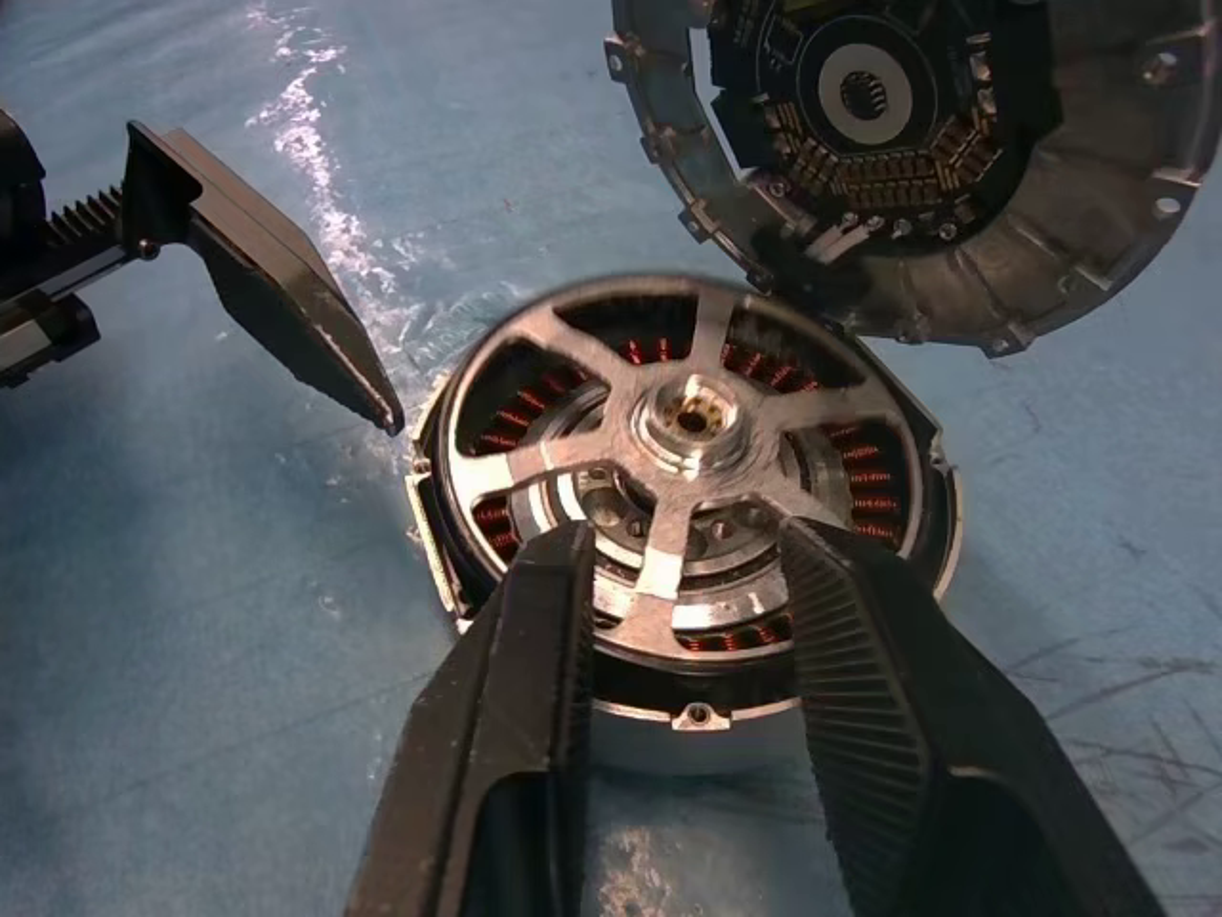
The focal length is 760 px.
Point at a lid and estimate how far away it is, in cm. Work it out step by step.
Pixel: (927, 170)
Endpoints: (667, 177), (1201, 177)
Size in the image = 1201 - 667 = 534 px
True size: about 8.3 cm
Depth = focal length * true size / size in the image = 760 * 8.3 / 534 = 11.8 cm
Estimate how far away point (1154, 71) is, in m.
0.083
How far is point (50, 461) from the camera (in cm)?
17.9
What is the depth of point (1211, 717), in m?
0.131
